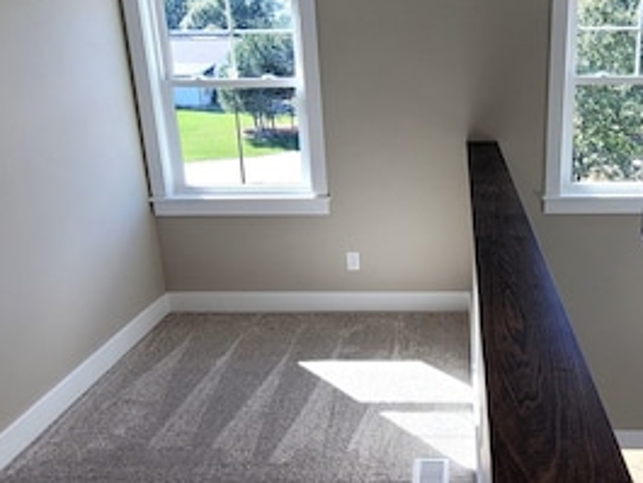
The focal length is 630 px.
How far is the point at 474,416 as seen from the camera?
252 centimetres

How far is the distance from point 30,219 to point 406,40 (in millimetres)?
1923

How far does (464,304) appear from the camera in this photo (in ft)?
11.9

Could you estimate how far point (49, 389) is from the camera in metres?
2.90

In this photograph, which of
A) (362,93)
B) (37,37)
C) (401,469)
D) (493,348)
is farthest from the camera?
(362,93)

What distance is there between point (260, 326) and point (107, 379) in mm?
825

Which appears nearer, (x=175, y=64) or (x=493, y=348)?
(x=493, y=348)

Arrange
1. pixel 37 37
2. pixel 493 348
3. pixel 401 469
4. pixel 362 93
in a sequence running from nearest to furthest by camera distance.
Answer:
pixel 493 348
pixel 401 469
pixel 37 37
pixel 362 93

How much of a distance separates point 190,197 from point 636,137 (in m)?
2.56

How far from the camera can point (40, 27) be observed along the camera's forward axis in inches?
112

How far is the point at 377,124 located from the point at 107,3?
144 centimetres

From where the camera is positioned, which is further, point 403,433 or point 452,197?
point 452,197

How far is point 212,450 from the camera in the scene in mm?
2573

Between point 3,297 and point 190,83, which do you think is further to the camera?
point 190,83

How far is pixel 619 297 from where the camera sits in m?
3.49

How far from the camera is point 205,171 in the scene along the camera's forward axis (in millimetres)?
3810

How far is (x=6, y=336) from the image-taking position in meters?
2.66

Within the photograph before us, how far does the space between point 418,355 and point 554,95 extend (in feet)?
5.08

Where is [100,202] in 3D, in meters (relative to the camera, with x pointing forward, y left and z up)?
(3.31, 1.03, 0.19)

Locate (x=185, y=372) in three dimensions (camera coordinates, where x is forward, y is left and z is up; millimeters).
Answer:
(3207, 618, -634)

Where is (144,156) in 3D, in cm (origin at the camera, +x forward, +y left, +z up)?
(372, 93, 47)

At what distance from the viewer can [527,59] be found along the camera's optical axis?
317 cm

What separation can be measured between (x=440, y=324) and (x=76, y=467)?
187 centimetres
